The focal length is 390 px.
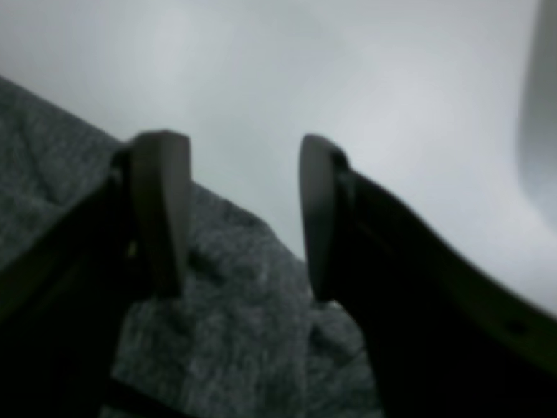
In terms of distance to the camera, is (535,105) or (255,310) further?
(535,105)

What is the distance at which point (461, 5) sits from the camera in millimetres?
244

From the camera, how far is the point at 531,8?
10.12 inches

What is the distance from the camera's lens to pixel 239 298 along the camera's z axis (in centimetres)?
16.0

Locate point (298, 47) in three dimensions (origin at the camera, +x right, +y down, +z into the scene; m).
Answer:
(0.010, -0.088, 0.212)

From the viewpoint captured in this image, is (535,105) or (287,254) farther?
(535,105)

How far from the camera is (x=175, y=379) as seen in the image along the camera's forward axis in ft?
0.50

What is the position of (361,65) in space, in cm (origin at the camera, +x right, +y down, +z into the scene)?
(4.5, -8.0, 22.0)

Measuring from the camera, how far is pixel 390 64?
0.735ft

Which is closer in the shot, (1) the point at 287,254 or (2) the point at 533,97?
(1) the point at 287,254

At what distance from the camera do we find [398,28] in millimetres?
230

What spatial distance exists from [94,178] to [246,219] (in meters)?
0.07

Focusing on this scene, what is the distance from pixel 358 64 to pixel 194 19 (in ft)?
0.30

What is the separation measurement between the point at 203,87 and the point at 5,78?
9.2cm

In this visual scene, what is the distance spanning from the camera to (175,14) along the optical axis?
7.79 inches

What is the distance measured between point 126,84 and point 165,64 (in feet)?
0.07

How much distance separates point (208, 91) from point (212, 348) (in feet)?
0.40

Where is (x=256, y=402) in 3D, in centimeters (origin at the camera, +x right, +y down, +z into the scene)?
(-0.9, 7.7, 16.0)

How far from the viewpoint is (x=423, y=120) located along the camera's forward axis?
8.77 inches

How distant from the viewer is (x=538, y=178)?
0.23 metres

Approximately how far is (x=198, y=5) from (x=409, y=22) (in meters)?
0.12
